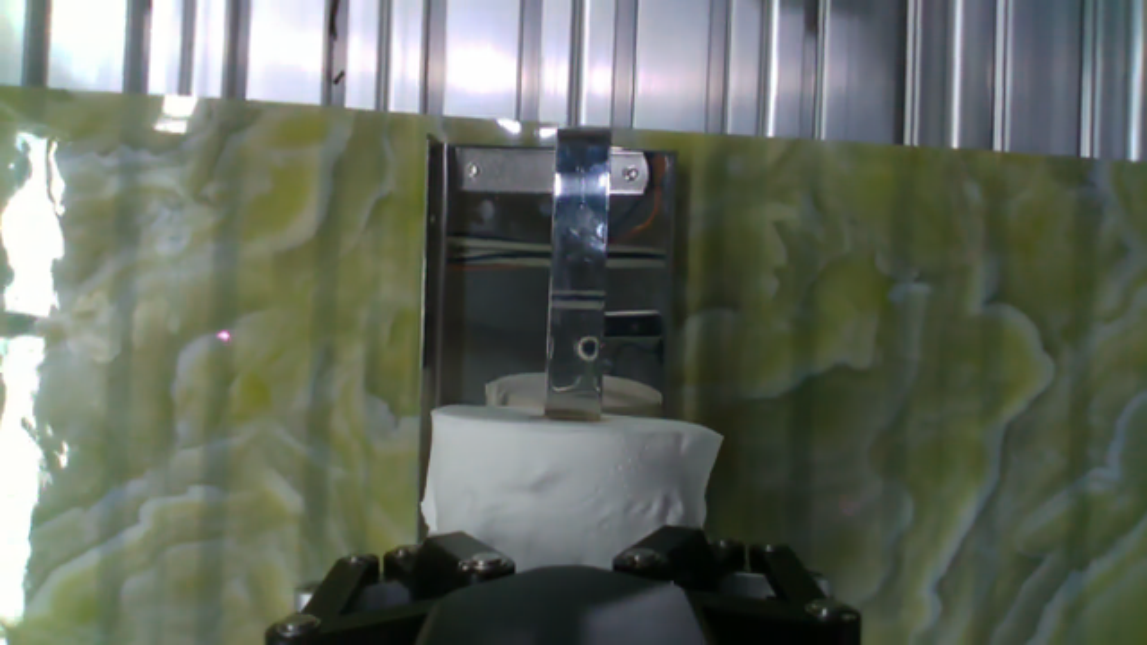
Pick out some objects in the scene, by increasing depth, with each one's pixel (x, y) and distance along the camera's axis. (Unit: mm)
- white toilet paper roll: [538, 490]; 202 mm
- metal toilet paper holder: [508, 341]; 326 mm

